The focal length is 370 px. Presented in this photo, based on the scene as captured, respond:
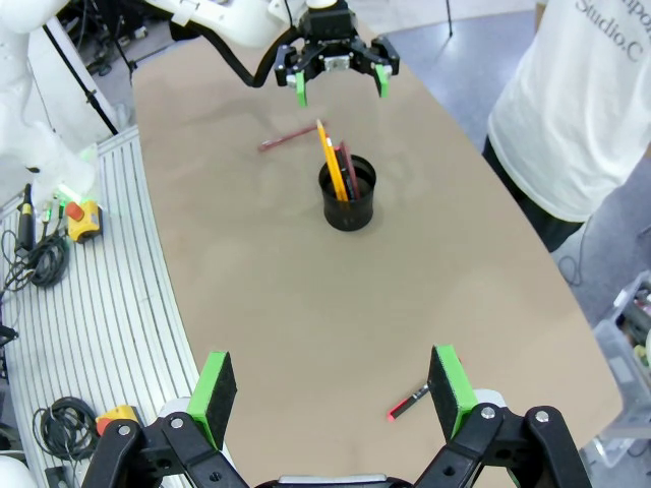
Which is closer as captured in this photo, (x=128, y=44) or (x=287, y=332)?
(x=287, y=332)

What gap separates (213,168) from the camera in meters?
0.668

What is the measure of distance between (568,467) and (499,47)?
9.185 ft

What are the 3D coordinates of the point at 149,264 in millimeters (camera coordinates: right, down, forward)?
(-387, 25, 750)

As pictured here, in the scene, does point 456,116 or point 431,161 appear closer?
point 431,161

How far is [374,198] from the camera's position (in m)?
0.617

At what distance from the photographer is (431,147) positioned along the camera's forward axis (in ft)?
2.135

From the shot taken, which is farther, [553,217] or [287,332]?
[553,217]

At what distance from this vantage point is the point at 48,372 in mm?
661

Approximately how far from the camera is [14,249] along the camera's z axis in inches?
29.46

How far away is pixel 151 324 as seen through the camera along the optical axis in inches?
27.54

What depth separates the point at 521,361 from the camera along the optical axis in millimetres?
496

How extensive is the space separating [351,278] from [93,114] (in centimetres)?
110.0

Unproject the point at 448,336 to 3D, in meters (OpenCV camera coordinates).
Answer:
(0.184, 0.123, 0.522)

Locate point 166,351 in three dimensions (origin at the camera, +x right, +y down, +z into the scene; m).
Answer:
(-0.318, 0.196, 0.678)

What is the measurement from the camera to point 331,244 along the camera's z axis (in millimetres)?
591

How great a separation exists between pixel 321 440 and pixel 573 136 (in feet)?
2.194

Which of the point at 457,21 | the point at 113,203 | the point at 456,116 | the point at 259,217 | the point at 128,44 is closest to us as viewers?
the point at 259,217

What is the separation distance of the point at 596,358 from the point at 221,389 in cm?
62.3

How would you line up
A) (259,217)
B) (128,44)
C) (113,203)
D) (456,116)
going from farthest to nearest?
(128,44) → (456,116) → (113,203) → (259,217)

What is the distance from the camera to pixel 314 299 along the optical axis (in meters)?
0.559

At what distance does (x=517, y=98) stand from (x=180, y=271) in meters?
0.736

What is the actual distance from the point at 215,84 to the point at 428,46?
1.938 metres
